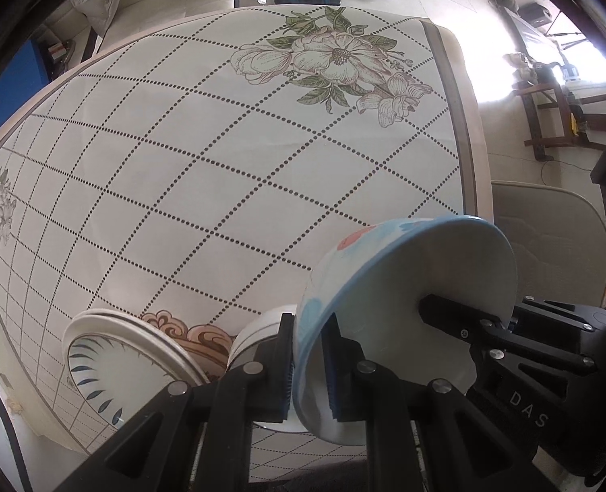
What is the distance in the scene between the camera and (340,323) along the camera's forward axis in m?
0.137

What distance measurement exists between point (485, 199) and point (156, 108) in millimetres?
368

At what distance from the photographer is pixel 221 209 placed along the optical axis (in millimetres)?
204

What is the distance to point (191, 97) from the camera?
0.585 ft

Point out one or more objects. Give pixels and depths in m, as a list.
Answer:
- table (224, 175): 0.198 m

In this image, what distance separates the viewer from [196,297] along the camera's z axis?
215mm

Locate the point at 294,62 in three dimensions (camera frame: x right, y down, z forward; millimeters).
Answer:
(-8, -171, 184)

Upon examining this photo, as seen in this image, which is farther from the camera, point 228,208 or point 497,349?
point 228,208

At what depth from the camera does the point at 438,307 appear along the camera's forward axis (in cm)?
12.3

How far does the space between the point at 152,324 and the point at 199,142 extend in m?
0.186

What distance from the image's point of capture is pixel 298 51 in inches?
7.12

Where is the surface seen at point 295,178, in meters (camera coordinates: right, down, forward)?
(-0.007, -0.058, 0.207)

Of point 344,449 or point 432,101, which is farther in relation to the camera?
point 344,449

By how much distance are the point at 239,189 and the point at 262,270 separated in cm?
7.4

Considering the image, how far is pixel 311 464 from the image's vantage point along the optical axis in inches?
11.57

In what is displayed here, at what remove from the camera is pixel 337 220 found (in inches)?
8.62

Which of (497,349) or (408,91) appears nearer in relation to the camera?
(497,349)

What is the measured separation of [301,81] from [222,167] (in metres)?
0.106
